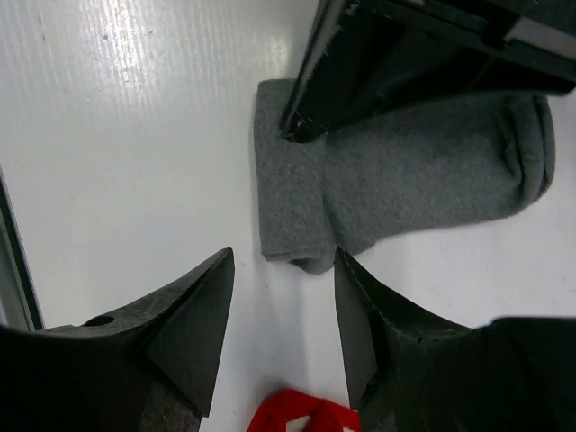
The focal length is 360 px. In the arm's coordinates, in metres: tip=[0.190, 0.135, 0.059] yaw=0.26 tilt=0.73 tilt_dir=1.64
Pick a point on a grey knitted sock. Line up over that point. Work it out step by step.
Grey knitted sock: at (469, 159)
Where the gripper would land: (275, 241)
Offset right in the image ≈ 0.115 m
Offset up in the image ≈ 0.041 m
Image right, in the arm's axes = (cos(yaw), sin(yaw)) = (cos(0.26), sin(0.26)) = (0.966, 0.257)
Image up, in the arm's axes = (-sin(yaw), cos(yaw)) = (-0.257, 0.966)
Move = offset right · image right + offset up · image up = 0.115 · (0.966, 0.257) + 0.041 · (-0.257, 0.966) = (0.101, 0.069) m
New position = tip + move = (0.190, 0.135) + (0.101, 0.069) = (0.291, 0.204) m
Length of the move = √(0.101² + 0.069²) = 0.122 m
Lined up already (within 0.02 m)? 0.122 ≥ 0.02, so no
